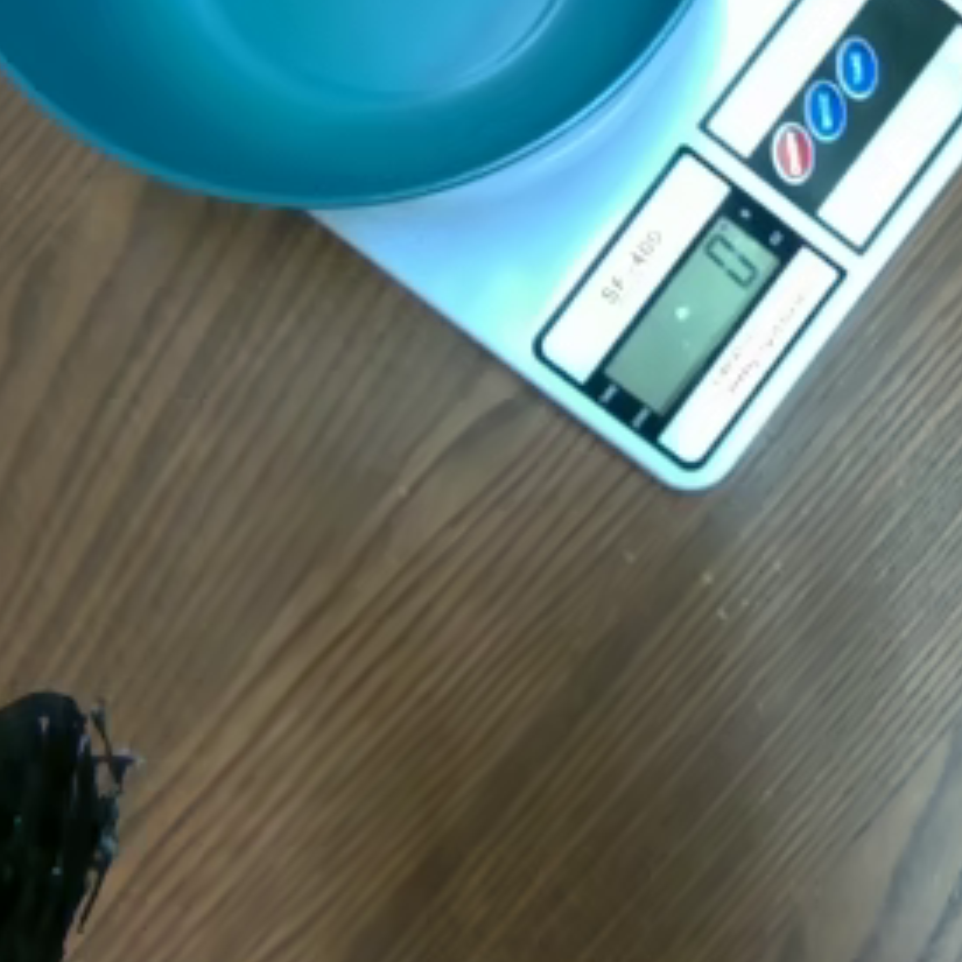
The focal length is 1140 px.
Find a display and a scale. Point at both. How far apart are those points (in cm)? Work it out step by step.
Display: pixel (725, 274), depth ≈ 30.0 cm
Scale: pixel (655, 264), depth ≈ 29.8 cm
Offset across the image ≈ 1.9 cm
Depth offset = 30.0 − 29.8 = 0.2 cm
Total distance = √(offset across the image² + depth offset²) = √(1.9² + 0.2²) = 1.9 cm
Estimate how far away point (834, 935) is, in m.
0.313
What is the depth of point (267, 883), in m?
0.312
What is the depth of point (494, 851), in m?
0.313
